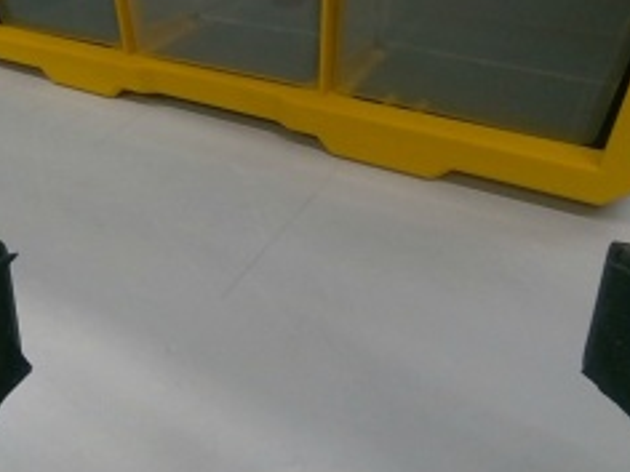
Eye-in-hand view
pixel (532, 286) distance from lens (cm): 21.5
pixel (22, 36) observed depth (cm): 34.2
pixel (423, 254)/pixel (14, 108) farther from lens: pixel (14, 108)
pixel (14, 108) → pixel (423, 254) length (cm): 24.7
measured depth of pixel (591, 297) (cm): 21.1
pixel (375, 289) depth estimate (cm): 21.2
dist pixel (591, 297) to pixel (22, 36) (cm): 33.7
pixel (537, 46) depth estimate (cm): 22.6
